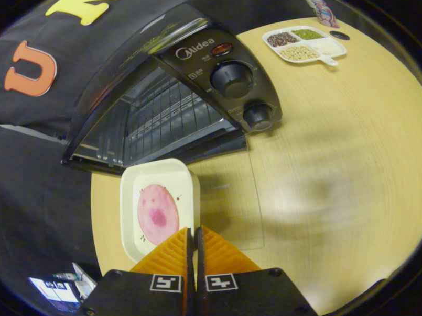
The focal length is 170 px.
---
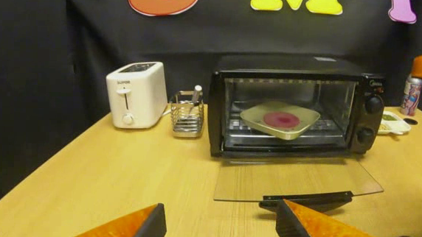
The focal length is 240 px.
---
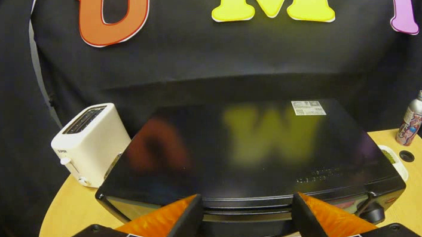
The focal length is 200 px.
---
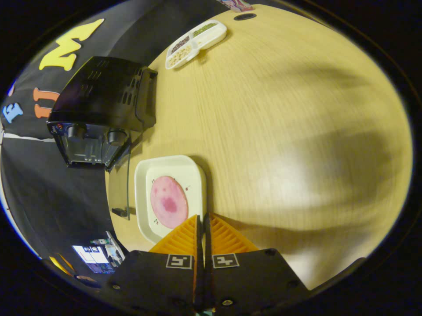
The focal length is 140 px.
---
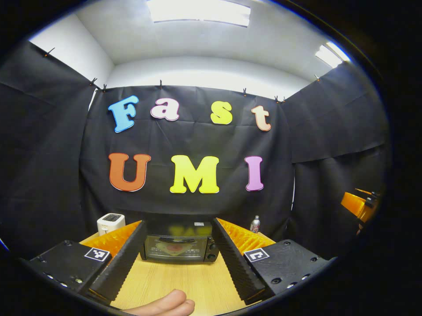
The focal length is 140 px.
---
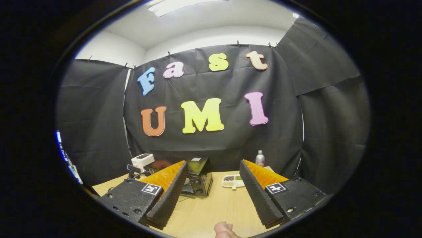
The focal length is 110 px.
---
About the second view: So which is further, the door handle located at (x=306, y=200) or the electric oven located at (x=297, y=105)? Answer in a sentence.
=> Seen from the camera, of the door handle located at (x=306, y=200) and the electric oven located at (x=297, y=105) the further one is the electric oven.
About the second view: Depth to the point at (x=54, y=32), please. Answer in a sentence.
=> The z-distance from the camera to the point at (x=54, y=32) is 68.7 cm.
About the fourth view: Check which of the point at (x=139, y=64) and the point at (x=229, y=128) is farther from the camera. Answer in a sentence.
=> Seen from the camera, of the point at (x=139, y=64) and the point at (x=229, y=128) the further one is the point at (x=139, y=64).
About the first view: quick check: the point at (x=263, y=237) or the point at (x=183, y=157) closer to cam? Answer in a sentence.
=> Comparing the point at (x=263, y=237) and the point at (x=183, y=157), the smaller distance from the camera belongs to the point at (x=263, y=237).
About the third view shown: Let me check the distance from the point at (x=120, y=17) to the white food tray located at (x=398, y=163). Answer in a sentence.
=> The estimated distance from the white food tray located at (x=398, y=163) to the point at (x=120, y=17) is 79.6 cm.
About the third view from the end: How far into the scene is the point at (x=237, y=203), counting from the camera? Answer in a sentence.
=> Relative to the camera, the point at (x=237, y=203) sits at a depth of 13.3 cm.
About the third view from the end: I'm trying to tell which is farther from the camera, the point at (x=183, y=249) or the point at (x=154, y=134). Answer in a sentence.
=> Of the point at (x=183, y=249) and the point at (x=154, y=134), the one farther from the camera is the point at (x=154, y=134).
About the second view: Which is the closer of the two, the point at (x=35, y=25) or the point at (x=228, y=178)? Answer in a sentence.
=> Between the point at (x=35, y=25) and the point at (x=228, y=178), the one that comes first in depth is the point at (x=228, y=178).
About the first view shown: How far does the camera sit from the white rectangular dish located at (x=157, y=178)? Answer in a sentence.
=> The white rectangular dish located at (x=157, y=178) has a depth from the camera of 20.4 cm.
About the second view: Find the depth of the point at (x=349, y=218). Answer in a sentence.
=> Seen from the camera, the point at (x=349, y=218) lies at a depth of 27.0 cm.
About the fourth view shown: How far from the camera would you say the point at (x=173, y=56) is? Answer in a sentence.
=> The point at (x=173, y=56) sits 22.0 cm from the camera.
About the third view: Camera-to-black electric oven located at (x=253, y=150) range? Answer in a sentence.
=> The camera is separated from the black electric oven located at (x=253, y=150) by 18.0 cm.
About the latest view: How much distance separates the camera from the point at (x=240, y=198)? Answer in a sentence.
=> In camera coordinates, the point at (x=240, y=198) has a depth of 38.1 cm.
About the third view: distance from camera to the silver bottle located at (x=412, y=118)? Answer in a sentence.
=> The estimated depth of the silver bottle located at (x=412, y=118) from the camera is 26.2 cm.
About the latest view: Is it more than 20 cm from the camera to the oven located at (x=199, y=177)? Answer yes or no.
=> Yes.
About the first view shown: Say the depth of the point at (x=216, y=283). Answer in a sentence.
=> The camera is separated from the point at (x=216, y=283) by 5.7 cm.
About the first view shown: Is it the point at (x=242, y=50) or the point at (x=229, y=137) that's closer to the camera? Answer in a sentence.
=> Of the point at (x=242, y=50) and the point at (x=229, y=137), the shallower in depth is the point at (x=242, y=50).
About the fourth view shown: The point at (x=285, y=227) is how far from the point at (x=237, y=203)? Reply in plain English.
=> Straight-line distance, the point at (x=237, y=203) to the point at (x=285, y=227): 5.5 cm.
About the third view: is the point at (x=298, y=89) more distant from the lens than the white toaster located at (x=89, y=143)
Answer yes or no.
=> Yes.
